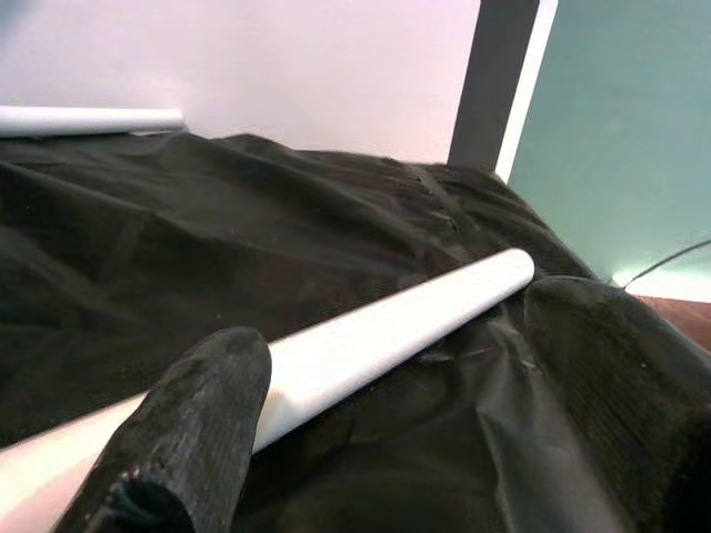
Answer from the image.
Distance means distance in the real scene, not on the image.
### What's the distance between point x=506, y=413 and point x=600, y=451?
Approx. 6.3 centimeters.

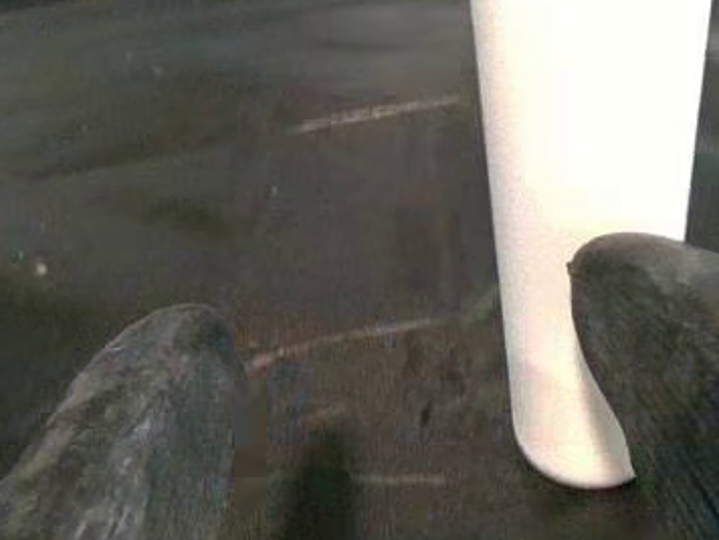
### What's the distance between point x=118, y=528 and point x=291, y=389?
Approx. 11.6 centimeters.

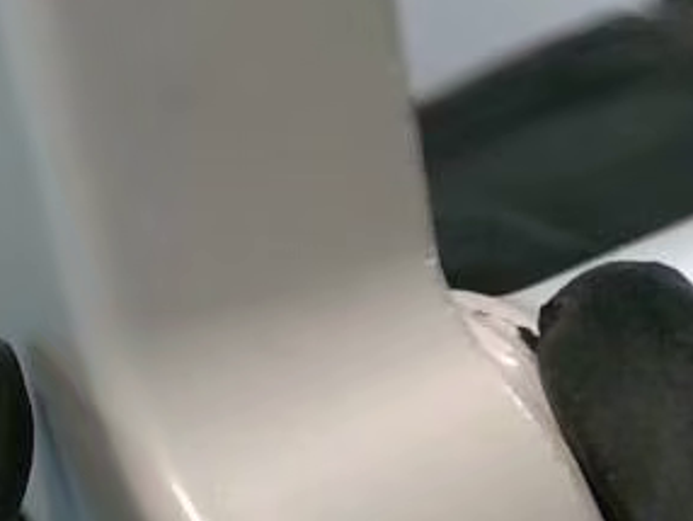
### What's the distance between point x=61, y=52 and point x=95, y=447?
Approx. 3.7 centimeters.

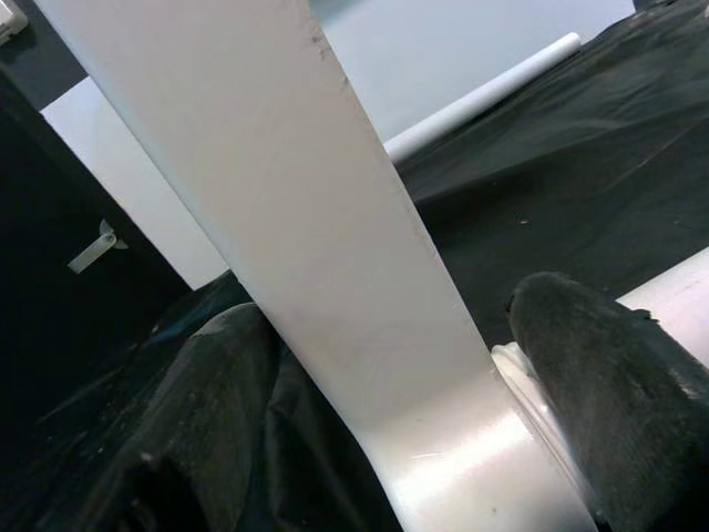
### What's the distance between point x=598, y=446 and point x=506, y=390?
Approx. 2.1 centimeters.

